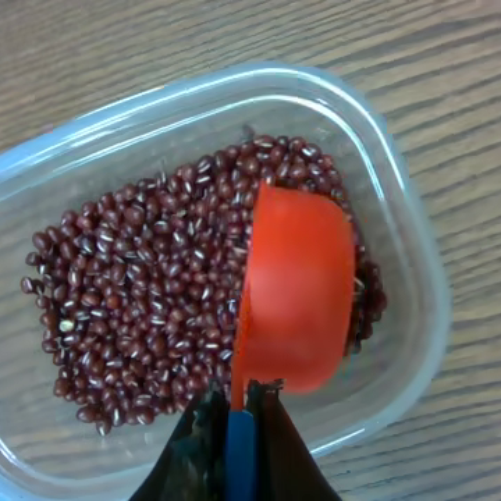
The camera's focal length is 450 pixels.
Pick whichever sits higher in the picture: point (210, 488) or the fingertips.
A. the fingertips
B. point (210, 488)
A

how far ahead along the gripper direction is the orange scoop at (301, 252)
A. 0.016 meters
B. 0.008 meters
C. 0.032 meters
C

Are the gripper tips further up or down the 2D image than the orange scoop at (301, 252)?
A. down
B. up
A

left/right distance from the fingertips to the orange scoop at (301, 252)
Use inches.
Right by 0.5 inches.

